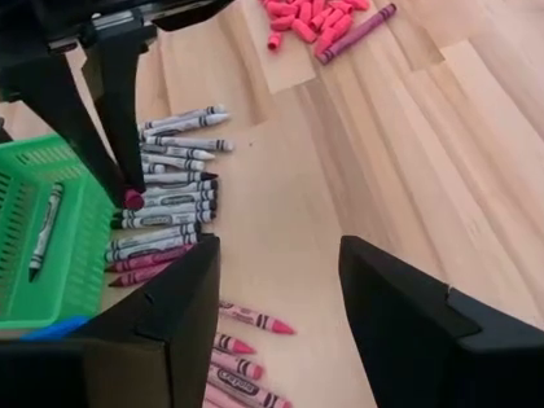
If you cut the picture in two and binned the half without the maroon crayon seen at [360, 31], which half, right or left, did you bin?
left

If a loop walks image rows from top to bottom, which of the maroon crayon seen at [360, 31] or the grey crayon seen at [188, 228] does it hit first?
the maroon crayon

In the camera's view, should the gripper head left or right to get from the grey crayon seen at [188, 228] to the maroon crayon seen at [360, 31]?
right

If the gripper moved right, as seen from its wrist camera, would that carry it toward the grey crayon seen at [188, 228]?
no

